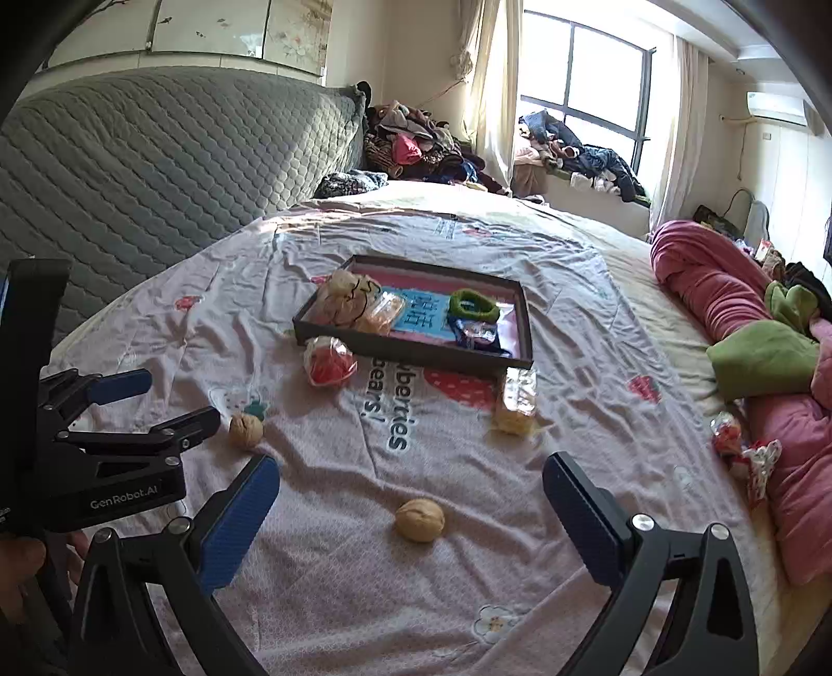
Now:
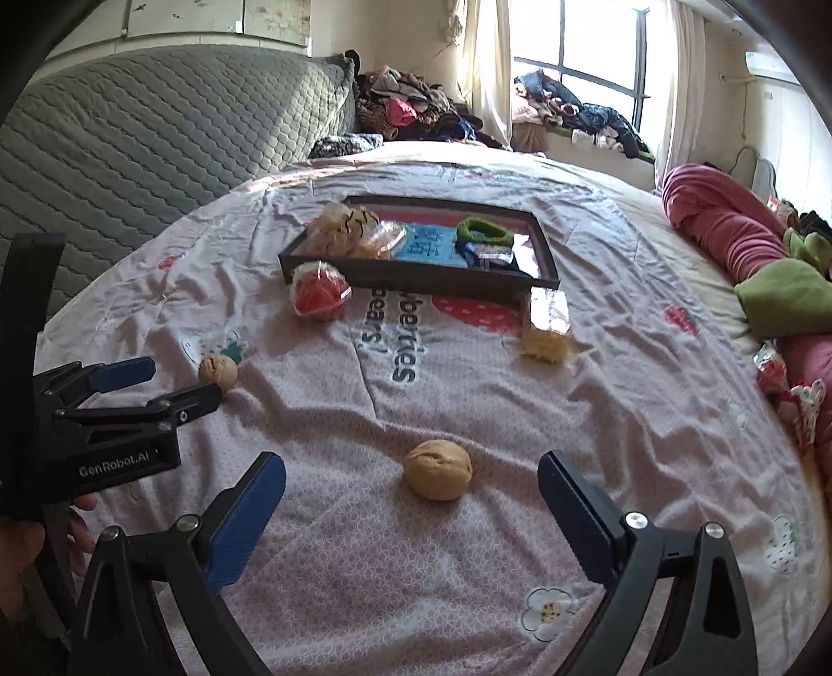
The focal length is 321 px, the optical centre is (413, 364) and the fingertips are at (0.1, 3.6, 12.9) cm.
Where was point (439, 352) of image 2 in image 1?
[426, 424]
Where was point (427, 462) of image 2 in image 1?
[413, 516]
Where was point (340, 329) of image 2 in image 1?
[347, 398]
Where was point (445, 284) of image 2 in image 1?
[436, 359]
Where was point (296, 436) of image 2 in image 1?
[314, 487]
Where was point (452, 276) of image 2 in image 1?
[441, 353]
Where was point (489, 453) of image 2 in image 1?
[457, 510]
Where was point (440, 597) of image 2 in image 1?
[418, 606]
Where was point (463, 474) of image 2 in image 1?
[438, 525]
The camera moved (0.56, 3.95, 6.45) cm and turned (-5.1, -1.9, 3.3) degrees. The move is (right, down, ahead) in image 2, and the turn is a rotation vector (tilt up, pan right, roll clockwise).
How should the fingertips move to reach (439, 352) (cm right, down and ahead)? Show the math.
In image 1: (426, 424)
Lens distortion: small
With the camera's turn undone = (426, 424) rotated by (5.1, 1.9, -3.3) degrees = (439, 394)
Parallax in y = 394 - 352 = 42 px
Pixels from centre = 394 - 364 = 30 px
Depth = (focal length * move down - pixels from centre * move ahead) / parallax = (321 * 3.95 - 30 * 6.45) / 42 = (1267.95 - 193.5) / 42 = 1074.45 / 42 = 25.6 cm
Right of the camera = (x - centre x) * depth / focal length = (439 - 413) * 25.6 / 321 = 2.1 cm
Down from the camera = (y - centre y) * depth / focal length = (352 - 364) * 25.6 / 321 = -1.0 cm
From the fingertips = (right, down, depth) - fingertips = (2.1, -1.0, 25.6) - (0.1, 3.6, 12.9) = (2.0, -4.6, 12.7) cm
Between the fingers? no
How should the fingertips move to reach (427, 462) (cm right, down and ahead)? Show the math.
In image 1: (413, 516)
Lens distortion: too large to triangulate
Depth by eye: about 15.1 cm
Right of the camera: about 0.7 cm
Down from the camera: about 4.8 cm
From the fingertips = (right, down, depth) - fingertips = (0.7, 4.8, 15.1) - (0.1, 3.6, 12.9) = (0.6, 1.2, 2.2) cm
Between the fingers? no
